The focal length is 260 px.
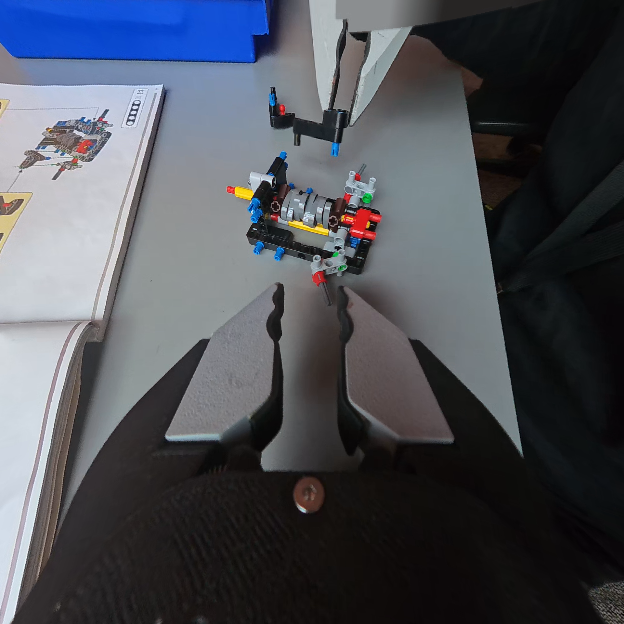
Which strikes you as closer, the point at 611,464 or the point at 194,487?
the point at 194,487

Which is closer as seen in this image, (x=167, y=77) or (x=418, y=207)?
(x=418, y=207)

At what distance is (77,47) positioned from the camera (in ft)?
0.920

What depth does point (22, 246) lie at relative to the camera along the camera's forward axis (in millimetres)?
185

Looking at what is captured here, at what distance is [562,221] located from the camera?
0.610 ft

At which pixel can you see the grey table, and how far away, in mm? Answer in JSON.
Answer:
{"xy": [189, 236], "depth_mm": 199}

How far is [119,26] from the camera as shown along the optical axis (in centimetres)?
26.4

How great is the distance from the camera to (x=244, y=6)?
0.823 feet

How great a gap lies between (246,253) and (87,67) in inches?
12.25

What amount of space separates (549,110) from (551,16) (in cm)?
9.8

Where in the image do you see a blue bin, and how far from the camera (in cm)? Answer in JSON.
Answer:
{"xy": [135, 30], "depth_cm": 26.8}

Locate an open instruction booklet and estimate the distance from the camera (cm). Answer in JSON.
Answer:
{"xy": [67, 202], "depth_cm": 20.2}

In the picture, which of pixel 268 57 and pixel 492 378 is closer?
pixel 492 378

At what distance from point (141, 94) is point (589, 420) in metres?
0.463

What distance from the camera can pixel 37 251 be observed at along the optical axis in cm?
18.4

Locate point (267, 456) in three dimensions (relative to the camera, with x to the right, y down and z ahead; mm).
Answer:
(-24, 78, 142)

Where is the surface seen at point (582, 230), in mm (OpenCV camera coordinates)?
(169, -51, 164)

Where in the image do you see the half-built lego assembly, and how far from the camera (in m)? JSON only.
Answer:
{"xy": [310, 216], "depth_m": 0.175}

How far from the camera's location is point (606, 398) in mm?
164

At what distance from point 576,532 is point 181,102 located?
52.8 cm

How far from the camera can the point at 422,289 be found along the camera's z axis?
0.186m
